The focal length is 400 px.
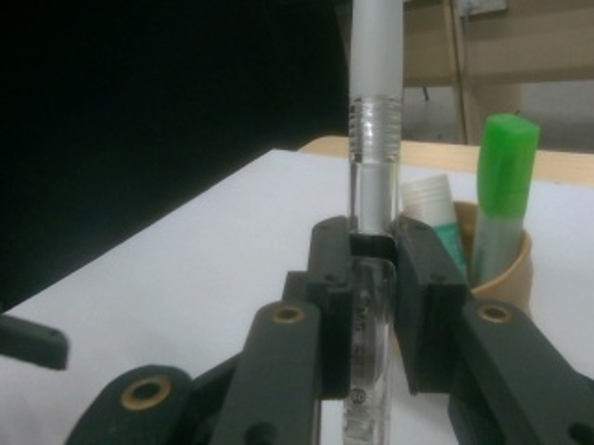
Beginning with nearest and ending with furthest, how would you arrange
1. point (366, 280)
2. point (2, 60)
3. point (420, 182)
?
point (366, 280) < point (420, 182) < point (2, 60)

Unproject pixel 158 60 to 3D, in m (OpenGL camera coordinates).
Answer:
(-0.313, 0.371, -0.947)

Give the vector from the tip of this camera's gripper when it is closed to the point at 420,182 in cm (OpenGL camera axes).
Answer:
(4.3, 2.9, -8.6)

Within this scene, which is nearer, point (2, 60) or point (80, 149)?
point (2, 60)

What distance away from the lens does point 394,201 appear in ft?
0.297

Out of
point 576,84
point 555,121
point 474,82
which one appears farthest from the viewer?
point 555,121

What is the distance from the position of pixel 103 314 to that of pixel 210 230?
0.131 m

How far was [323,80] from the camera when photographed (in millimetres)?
1270

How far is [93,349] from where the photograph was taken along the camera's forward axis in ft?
1.104

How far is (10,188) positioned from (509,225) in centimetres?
88.4

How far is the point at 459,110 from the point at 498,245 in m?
1.587

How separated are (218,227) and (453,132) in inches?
68.61

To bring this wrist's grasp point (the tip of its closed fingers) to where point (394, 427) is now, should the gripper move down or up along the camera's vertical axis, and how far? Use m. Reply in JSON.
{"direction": "down", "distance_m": 0.097}

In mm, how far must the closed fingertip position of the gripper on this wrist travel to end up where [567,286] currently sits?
199

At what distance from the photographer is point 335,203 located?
0.416 m

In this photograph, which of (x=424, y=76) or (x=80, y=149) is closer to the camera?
(x=80, y=149)

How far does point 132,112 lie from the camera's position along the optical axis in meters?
0.917

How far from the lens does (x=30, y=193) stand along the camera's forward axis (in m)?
0.814

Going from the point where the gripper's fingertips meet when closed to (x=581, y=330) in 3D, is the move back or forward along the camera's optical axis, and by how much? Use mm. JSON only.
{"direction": "forward", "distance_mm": 99}

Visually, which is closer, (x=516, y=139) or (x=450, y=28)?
(x=516, y=139)

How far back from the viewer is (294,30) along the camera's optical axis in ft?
3.867

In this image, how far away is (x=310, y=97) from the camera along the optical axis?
1.238 m

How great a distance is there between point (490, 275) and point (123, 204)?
2.879 feet

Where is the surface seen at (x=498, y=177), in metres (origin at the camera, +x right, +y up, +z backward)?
(0.085, 0.019, -0.162)

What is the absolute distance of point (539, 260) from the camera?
0.263 metres

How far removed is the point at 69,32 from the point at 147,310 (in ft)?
2.386

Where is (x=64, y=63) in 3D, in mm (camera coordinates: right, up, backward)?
(-453, 311, -827)
